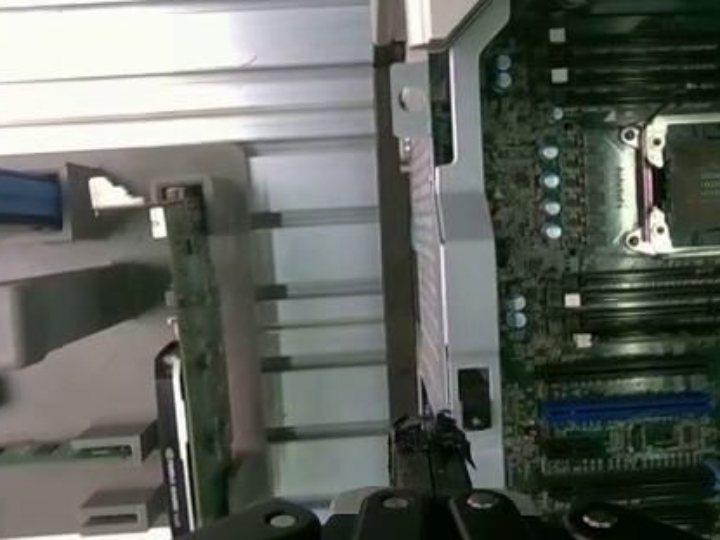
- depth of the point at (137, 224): 37.5 cm
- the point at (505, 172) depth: 35.5 cm
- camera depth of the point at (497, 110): 35.2 cm
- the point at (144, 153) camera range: 37.3 cm
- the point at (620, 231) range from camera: 35.5 cm
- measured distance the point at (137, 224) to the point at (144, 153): 3.9 cm
